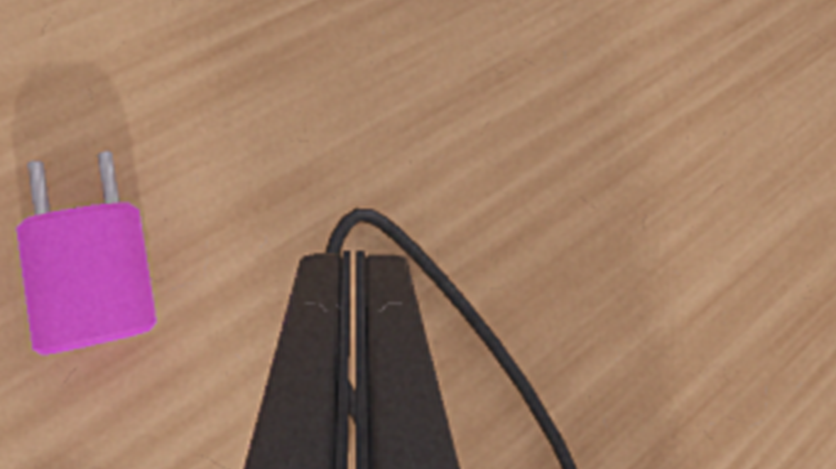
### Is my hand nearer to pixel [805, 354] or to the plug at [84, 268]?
The fingertips lie closer to one of pixel [805, 354] and the plug at [84, 268]: the plug at [84, 268].

